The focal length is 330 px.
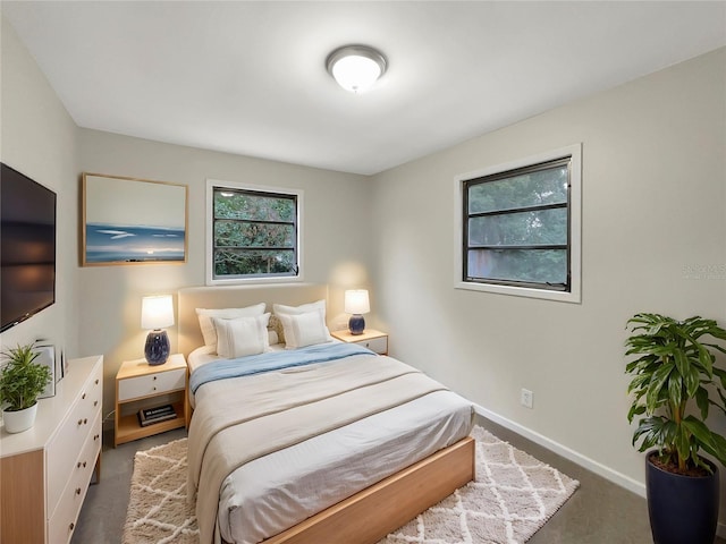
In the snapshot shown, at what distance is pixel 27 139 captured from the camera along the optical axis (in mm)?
1682

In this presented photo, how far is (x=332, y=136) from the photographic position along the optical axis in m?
2.95

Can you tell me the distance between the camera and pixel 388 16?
1.48 meters

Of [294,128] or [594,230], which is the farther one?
[294,128]

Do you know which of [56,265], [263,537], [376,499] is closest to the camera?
[263,537]

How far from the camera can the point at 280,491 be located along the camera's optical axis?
4.55ft

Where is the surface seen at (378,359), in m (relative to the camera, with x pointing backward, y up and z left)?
(-2.79, -0.75, -0.13)

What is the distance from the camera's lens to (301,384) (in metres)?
2.29

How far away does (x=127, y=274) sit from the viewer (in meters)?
2.90

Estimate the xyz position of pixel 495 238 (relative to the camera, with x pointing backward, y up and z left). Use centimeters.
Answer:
(-299, 31, -121)

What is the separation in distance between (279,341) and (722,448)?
3155 millimetres

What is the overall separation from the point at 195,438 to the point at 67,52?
2.21 meters

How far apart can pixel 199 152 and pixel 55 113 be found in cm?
119

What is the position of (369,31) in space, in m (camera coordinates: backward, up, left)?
(-1.58, 1.16, -0.03)

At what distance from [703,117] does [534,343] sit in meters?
1.69

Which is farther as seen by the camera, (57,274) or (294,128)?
(294,128)

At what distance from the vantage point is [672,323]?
1668 millimetres

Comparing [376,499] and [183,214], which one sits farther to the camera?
[183,214]

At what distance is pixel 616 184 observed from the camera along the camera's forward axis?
2107 millimetres

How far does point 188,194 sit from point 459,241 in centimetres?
269

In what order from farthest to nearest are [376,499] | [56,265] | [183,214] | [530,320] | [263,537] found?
[183,214] > [530,320] > [56,265] > [376,499] > [263,537]

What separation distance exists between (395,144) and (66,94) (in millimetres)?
2495

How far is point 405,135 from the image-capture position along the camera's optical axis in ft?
9.59
